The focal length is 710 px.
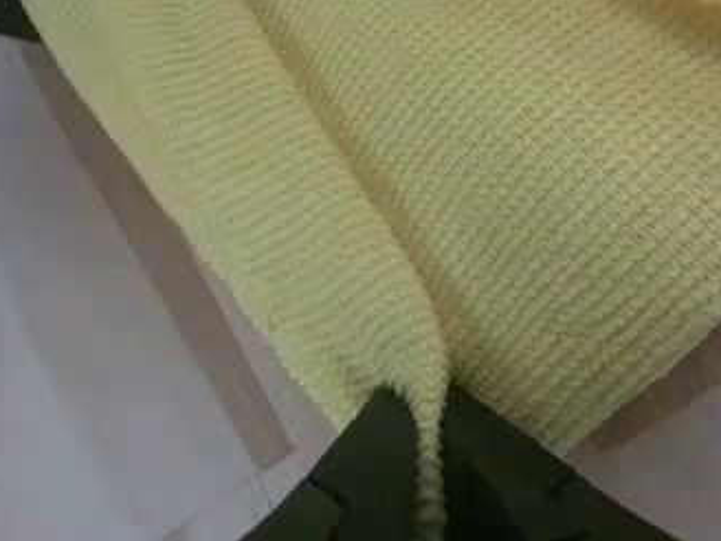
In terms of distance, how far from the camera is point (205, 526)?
4.81 inches

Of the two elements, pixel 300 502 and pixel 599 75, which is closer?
pixel 300 502

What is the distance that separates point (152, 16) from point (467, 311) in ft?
0.268

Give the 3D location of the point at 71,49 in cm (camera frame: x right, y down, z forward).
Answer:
(-5.6, -4.3, 13.8)

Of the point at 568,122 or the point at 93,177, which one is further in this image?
the point at 93,177

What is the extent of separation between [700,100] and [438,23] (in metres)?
0.042

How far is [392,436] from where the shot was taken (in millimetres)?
85

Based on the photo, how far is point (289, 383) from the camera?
0.121 m

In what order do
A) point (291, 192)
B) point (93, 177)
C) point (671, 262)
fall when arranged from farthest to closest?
point (93, 177) > point (291, 192) > point (671, 262)

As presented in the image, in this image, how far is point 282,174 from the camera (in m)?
0.120

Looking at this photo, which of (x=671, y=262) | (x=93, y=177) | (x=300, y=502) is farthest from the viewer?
(x=93, y=177)

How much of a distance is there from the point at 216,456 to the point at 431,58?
7.7cm

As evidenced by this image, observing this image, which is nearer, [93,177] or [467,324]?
[467,324]

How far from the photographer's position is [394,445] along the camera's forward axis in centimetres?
8.2

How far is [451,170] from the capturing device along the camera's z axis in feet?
0.371

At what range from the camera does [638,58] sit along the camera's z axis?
107 millimetres

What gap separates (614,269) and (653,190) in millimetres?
12

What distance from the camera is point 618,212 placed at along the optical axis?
0.101 m

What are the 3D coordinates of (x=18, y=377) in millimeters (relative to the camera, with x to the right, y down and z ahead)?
(-71, 22, 144)

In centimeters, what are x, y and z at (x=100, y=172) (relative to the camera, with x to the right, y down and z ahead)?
(-5.3, -2.0, 14.4)

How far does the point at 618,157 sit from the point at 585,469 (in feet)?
0.147

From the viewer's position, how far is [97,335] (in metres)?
0.138

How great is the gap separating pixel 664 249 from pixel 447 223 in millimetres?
32
